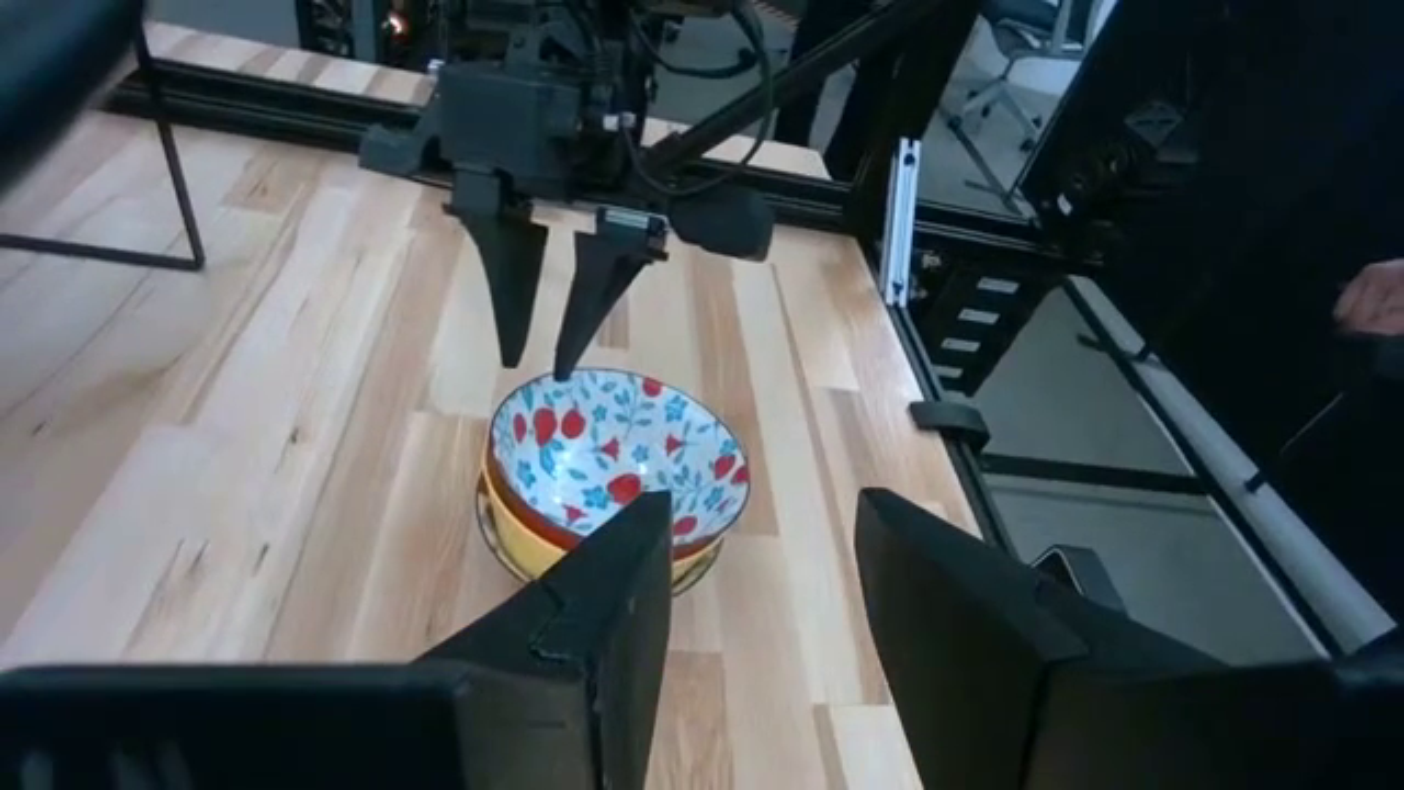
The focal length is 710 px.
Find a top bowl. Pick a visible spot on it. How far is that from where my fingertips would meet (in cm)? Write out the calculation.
Where the fingertips would meet: at (772, 526), depth ≈ 11.0 cm
Top bowl: at (606, 437), depth ≈ 37.7 cm
Forward = object depth − fingertip depth = 37.7 − 11.0 = 26.7 cm
Right of the fingertips ≈ -6.3 cm
Down from the fingertips ≈ 0.0 cm
Straight-line distance = √(forward² + right² + down²) = √(26.7² + (-6.3)² + 0.0²) = 27.4 cm
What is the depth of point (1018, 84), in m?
3.437
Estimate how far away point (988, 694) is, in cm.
6.8
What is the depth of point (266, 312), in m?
0.456
